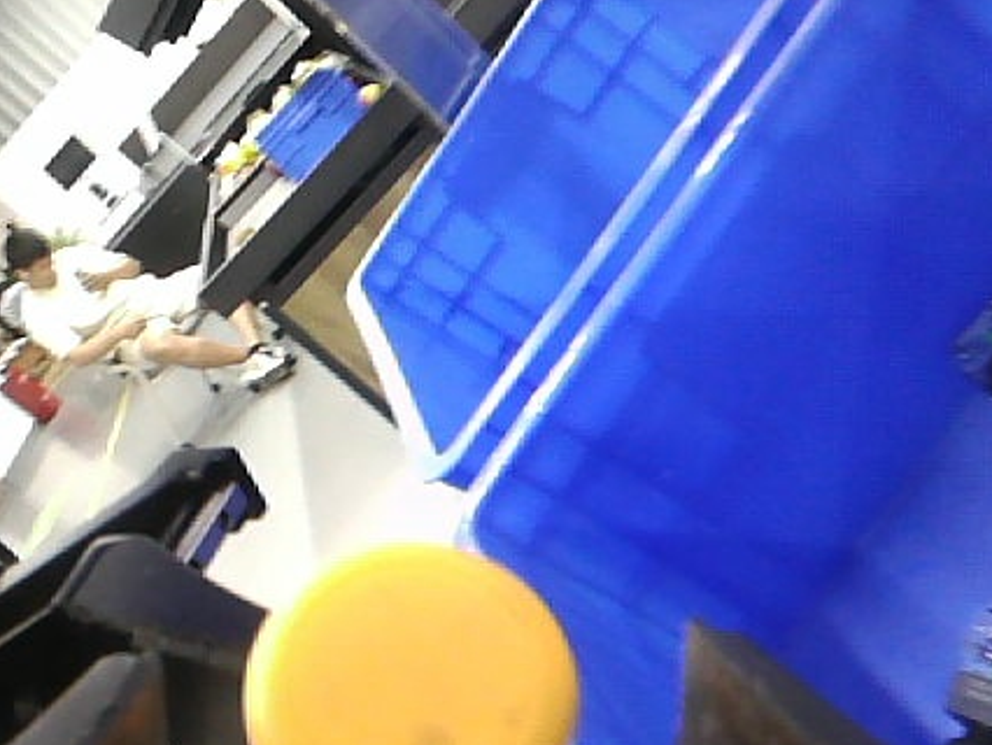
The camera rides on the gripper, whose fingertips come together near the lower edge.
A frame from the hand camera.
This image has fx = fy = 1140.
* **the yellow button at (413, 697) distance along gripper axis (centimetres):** 1.2
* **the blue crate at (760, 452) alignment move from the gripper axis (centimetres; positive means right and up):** +14.8, -11.6
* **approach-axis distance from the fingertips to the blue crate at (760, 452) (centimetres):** 35.4
